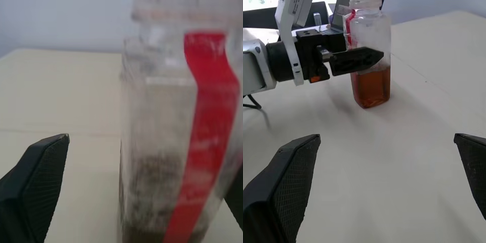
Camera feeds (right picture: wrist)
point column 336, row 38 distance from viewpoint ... 26.1 cm
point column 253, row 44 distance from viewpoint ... 22.9 cm
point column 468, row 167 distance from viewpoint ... 8.9 cm
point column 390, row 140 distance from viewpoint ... 26.4 cm
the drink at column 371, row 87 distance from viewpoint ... 29.3 cm
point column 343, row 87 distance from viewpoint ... 36.5 cm
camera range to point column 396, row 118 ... 29.7 cm
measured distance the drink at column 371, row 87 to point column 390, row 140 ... 8.2 cm
